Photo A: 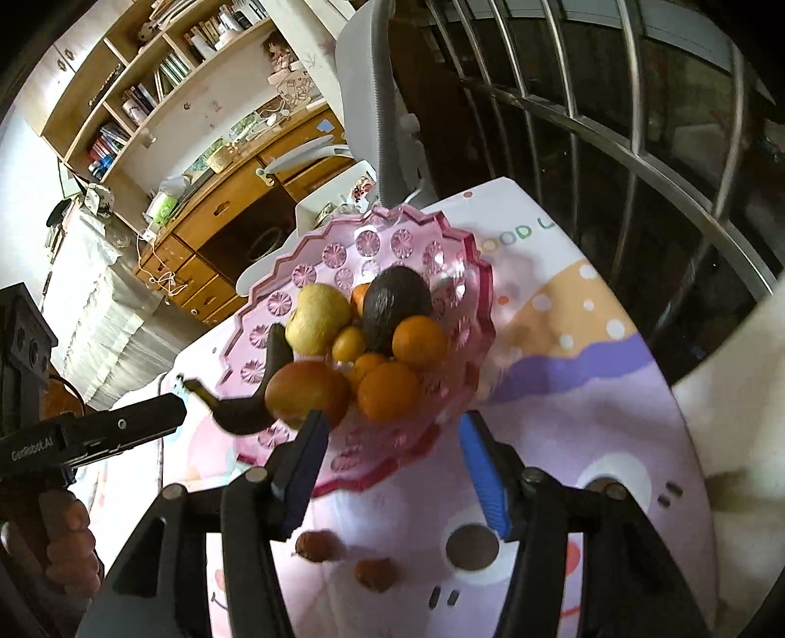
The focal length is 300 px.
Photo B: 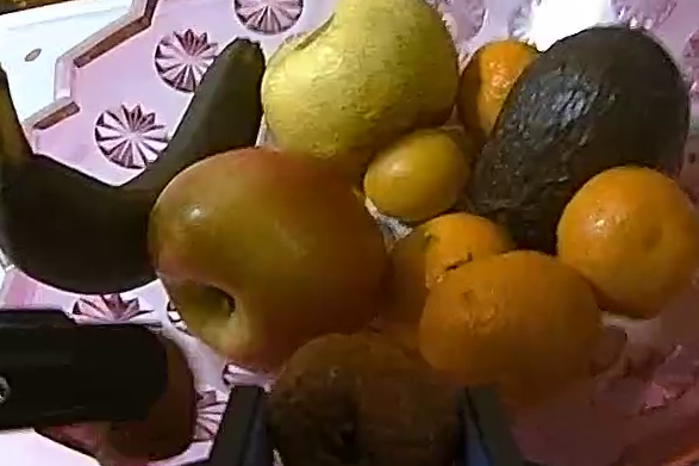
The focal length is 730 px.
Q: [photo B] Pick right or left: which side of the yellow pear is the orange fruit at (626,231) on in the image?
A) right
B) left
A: A) right
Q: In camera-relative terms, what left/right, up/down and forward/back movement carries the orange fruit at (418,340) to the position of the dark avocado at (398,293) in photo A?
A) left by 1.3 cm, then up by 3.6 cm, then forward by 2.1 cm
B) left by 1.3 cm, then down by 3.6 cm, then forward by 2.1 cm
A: A) left by 1.3 cm, then up by 3.6 cm, then forward by 2.1 cm
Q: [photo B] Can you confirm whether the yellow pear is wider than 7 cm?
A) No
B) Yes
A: A) No
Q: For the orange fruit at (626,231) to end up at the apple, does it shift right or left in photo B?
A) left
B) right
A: A) left
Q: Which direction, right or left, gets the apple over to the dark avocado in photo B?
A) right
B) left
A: A) right
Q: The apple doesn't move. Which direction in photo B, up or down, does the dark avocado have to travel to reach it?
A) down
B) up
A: A) down
